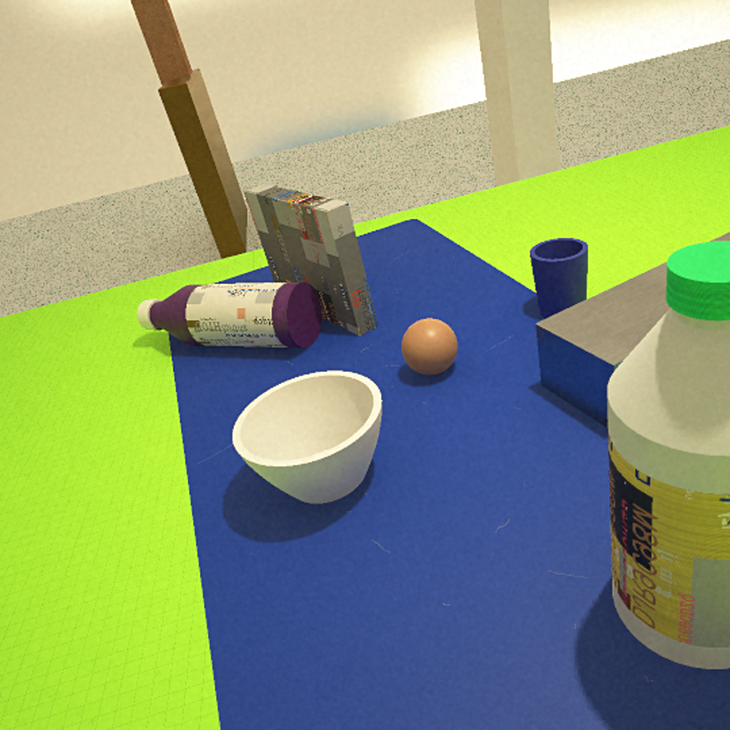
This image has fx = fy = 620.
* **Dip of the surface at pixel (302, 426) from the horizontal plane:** 65 degrees
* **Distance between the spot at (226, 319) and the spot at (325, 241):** 113 millimeters
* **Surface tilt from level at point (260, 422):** 73 degrees
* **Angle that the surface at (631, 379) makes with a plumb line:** 33 degrees
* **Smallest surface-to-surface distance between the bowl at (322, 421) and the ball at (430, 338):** 64 millimeters
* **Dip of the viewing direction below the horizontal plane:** 31 degrees
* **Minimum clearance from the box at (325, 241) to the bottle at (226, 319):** 6 millimeters
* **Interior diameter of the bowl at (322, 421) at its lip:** 83 millimeters
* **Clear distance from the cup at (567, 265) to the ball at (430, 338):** 85 millimeters
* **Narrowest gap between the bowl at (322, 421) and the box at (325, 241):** 132 millimeters
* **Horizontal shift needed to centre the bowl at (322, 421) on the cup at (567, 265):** 248 millimeters
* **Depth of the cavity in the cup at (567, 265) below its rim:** 49 millimeters
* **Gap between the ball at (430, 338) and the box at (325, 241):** 77 millimeters
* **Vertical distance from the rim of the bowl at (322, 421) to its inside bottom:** 47 millimeters
